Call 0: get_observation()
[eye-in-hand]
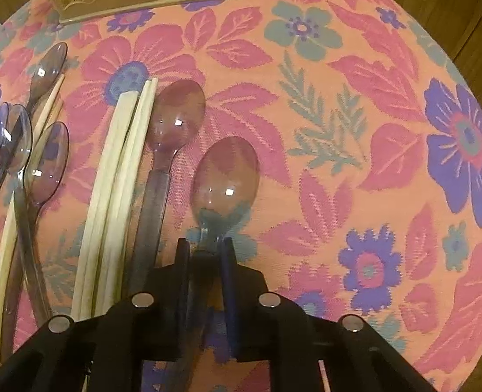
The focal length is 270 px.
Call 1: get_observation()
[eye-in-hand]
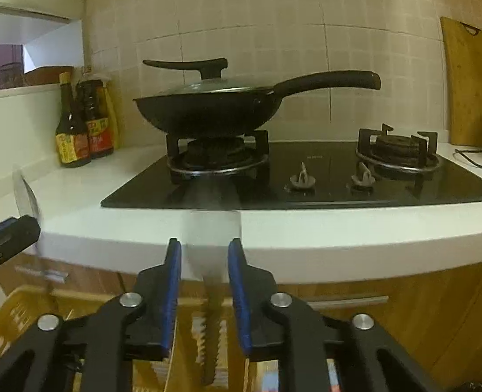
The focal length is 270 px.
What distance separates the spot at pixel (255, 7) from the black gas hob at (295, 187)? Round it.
62 centimeters.

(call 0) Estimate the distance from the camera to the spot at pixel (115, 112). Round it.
15 centimeters.

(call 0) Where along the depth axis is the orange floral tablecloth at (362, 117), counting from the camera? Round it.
15 centimeters.

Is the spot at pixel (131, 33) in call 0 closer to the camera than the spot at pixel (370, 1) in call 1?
Yep.

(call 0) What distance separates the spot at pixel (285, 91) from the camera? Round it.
15 centimeters.

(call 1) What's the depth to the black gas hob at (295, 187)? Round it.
40 centimeters.

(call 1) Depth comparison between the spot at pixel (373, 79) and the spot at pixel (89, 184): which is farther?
The spot at pixel (89, 184).

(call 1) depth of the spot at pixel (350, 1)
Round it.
64 centimeters.

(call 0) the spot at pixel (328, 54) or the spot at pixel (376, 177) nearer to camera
The spot at pixel (376, 177).

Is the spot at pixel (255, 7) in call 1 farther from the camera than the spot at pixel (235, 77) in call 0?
Yep.

